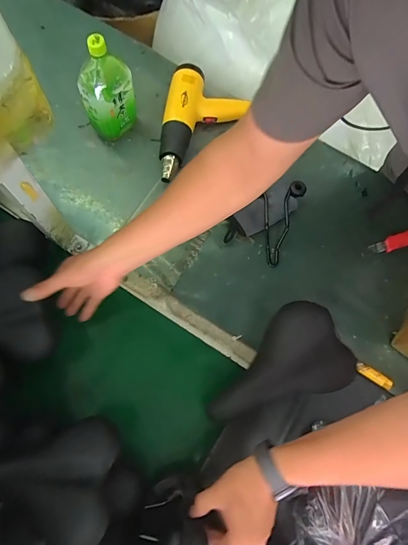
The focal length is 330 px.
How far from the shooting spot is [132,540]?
1.474ft

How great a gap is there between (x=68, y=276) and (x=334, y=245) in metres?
0.542

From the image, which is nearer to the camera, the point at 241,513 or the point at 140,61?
the point at 241,513

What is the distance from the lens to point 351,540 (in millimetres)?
499

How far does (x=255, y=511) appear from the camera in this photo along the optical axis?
414 mm

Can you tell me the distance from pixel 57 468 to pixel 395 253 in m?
0.745

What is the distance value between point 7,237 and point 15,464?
0.384m

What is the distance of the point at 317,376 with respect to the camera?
0.564 m

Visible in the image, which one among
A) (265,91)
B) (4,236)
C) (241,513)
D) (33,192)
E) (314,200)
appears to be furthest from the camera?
(314,200)

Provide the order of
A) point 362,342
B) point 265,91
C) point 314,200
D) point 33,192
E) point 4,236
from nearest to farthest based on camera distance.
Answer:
point 265,91 < point 33,192 < point 4,236 < point 362,342 < point 314,200

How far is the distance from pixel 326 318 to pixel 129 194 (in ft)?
1.566

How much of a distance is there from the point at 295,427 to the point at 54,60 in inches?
42.99

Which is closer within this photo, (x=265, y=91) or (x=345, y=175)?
(x=265, y=91)

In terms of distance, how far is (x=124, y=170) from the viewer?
2.417 ft

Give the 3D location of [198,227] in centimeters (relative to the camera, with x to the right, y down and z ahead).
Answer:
(-1.1, -6.8, 50.2)

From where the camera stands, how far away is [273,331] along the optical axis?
0.537m

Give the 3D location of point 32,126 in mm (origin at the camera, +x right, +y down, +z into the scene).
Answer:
(-225, -189, 415)

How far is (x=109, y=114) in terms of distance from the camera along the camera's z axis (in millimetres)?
675

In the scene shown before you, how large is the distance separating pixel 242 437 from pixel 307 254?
38.4 cm

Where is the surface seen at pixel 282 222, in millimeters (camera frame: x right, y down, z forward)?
(165, -107, 723)

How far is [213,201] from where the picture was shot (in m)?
0.486

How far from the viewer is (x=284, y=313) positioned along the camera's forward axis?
1.799 ft

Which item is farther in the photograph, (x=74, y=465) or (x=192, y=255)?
(x=192, y=255)
